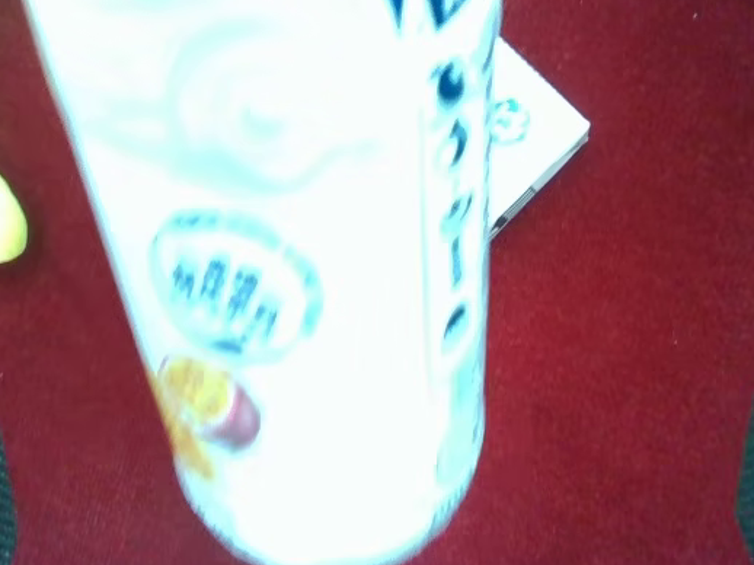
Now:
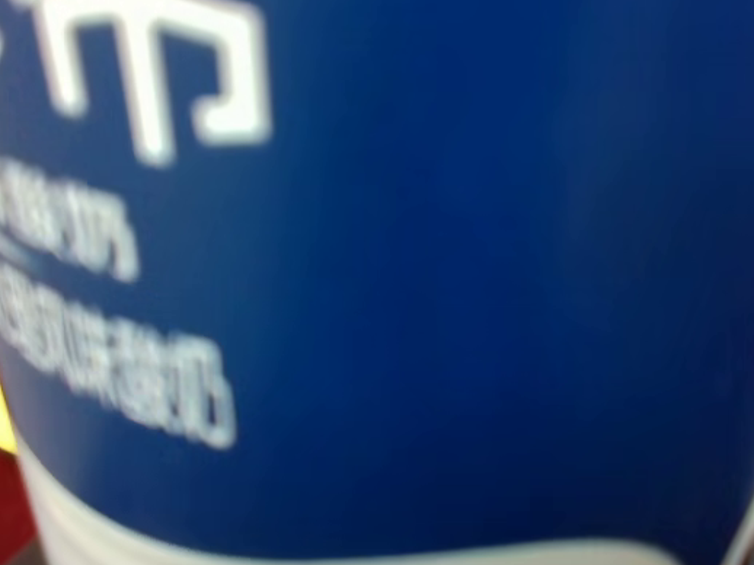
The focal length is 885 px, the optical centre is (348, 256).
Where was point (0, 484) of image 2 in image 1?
out of view
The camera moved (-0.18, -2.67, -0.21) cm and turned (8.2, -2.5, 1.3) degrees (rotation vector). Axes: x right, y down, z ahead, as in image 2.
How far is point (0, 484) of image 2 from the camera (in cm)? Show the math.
In image 1: out of view, so can't triangulate
Depth by eye ≈ 43.4 cm
